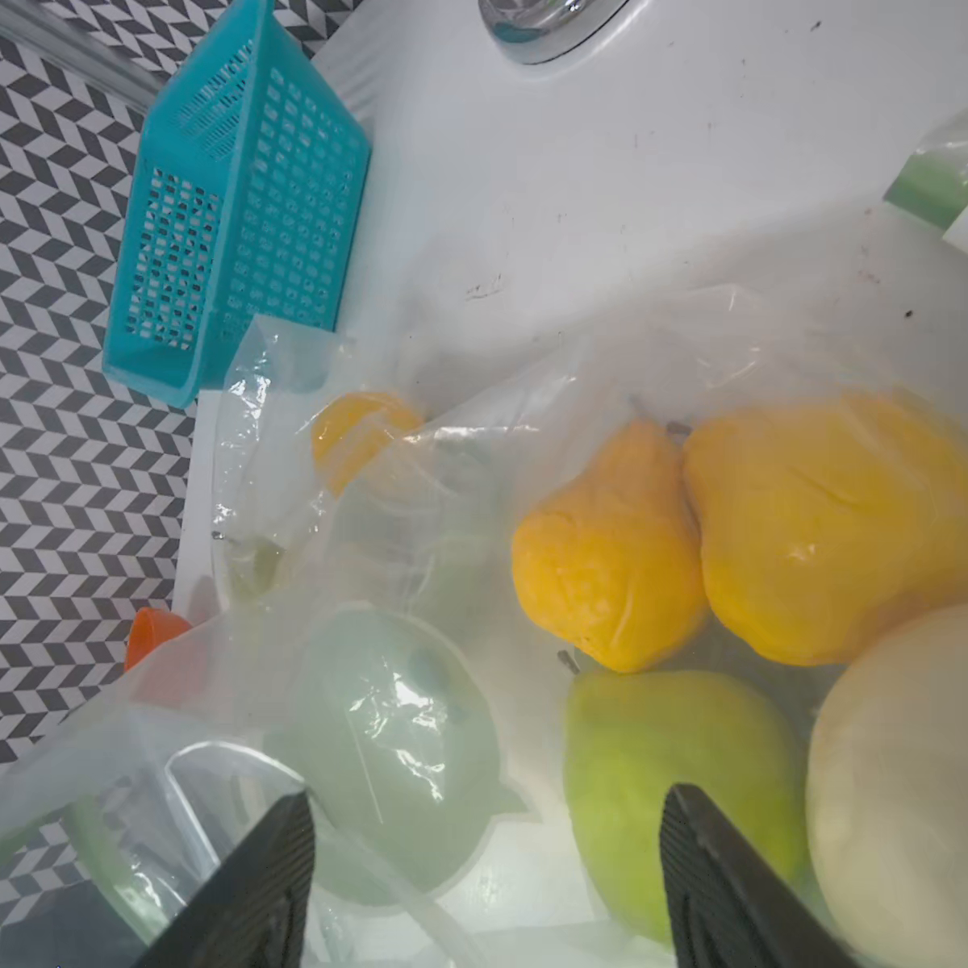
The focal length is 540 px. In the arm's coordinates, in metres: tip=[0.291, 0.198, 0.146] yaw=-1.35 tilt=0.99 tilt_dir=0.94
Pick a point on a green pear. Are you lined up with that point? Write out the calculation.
Green pear: pixel (669, 755)
Where the gripper would land, going straight down: (658, 747)
Gap right in the image: about 0.002 m
Gap up in the image: about -0.002 m
Image right, in the arm's axes = (cos(yaw), sin(yaw)) = (cos(-1.35), sin(-1.35)) = (0.219, -0.976)
Image up, in the arm's axes = (-sin(yaw), cos(yaw)) = (0.976, 0.219)
Move = gap right * image right + gap up * image up = 0.002 * (0.219, -0.976) + (-0.002) * (0.976, 0.219) = (-0.002, -0.002) m
Target = tip + move = (0.291, 0.198) + (-0.002, -0.002) = (0.289, 0.196) m
Length of the move = sqrt((-0.002)^2 + (-0.002)^2) = 0.003 m
Lined up (within 0.02 m)? 0.003 < 0.02, so yes
